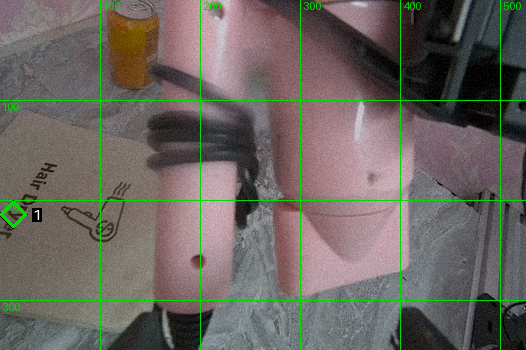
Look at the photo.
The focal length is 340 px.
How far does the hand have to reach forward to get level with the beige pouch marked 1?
21.4cm

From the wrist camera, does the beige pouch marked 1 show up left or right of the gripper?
Left

